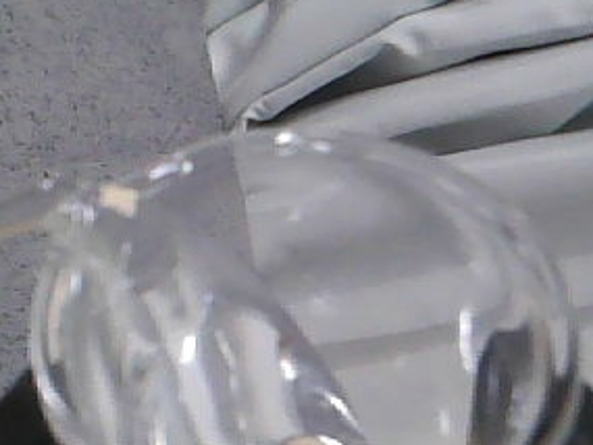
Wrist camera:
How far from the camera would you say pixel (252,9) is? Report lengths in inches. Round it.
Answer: 27 in
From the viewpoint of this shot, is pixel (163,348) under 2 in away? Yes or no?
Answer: no
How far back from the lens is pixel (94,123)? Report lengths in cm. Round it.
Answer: 53 cm
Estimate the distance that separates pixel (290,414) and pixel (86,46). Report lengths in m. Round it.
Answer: 0.44 m
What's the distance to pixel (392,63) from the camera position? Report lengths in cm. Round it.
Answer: 63 cm
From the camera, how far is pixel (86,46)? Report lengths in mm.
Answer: 540 mm
